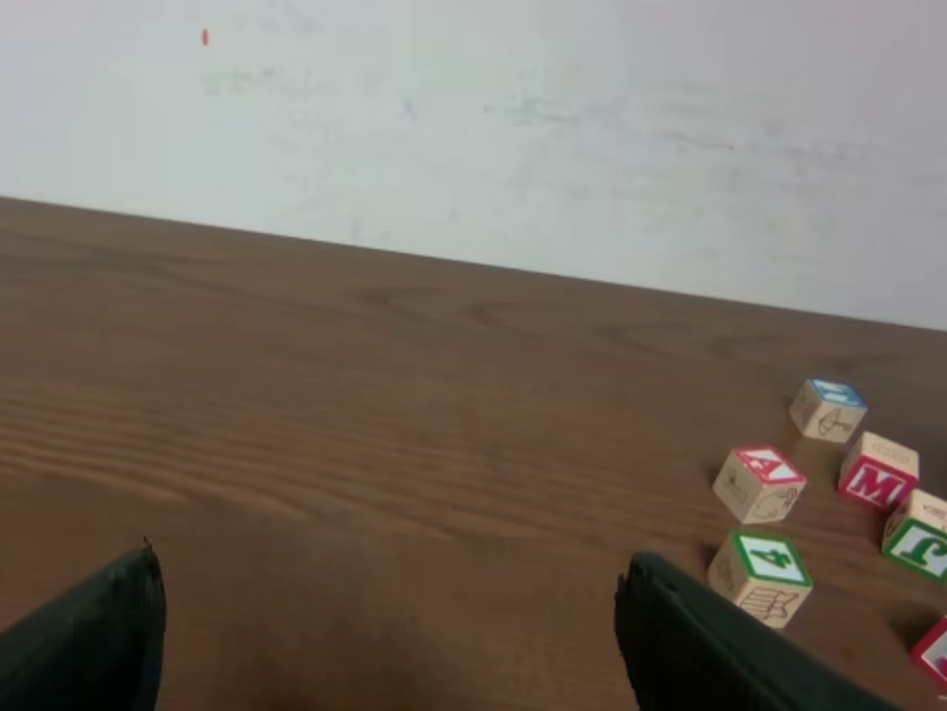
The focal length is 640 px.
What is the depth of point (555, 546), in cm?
32.7
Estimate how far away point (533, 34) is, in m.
0.506
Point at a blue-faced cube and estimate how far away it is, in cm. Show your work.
Position in the image: (829, 407)
Endpoints: (812, 436), (842, 383)
Span in the image = sqrt((842 - 812)**2 + (436 - 383)**2) = 61 px
Actual span ~ 4.1 cm
Depth = focal length * actual span / span in the image = 640 * 4.1 / 61 = 43.0 cm
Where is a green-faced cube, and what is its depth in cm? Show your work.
Position in the image: (930, 530)
Endpoints: (916, 570), (946, 502)
Span in the image = sqrt((946 - 916)**2 + (570 - 502)**2) = 74 px
Actual span ~ 4.0 cm
Depth = focal length * actual span / span in the image = 640 * 4.0 / 74 = 34.6 cm
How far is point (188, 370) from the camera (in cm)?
41.8
